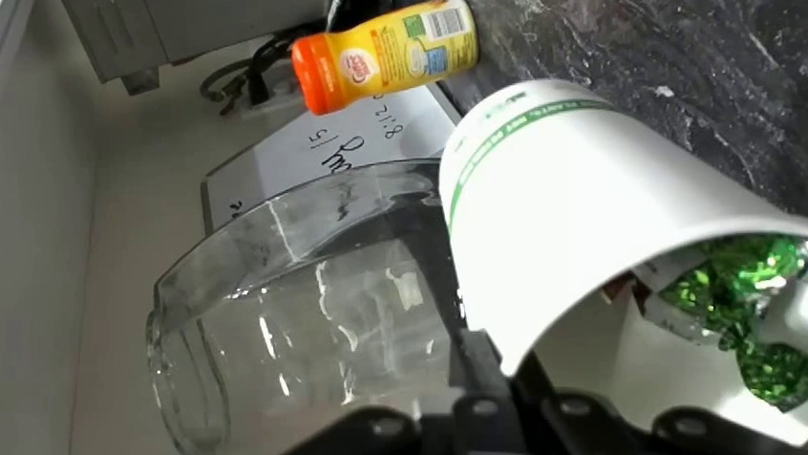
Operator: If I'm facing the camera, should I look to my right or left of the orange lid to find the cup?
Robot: Left.
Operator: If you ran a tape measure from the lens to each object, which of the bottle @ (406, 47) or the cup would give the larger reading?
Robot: The bottle.
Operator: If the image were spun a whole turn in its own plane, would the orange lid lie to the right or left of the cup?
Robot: Left.
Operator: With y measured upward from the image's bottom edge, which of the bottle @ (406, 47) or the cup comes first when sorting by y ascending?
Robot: The cup.
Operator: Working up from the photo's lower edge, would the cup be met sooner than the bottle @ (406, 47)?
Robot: Yes.
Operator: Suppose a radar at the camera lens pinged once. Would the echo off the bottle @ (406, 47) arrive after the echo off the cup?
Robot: Yes.
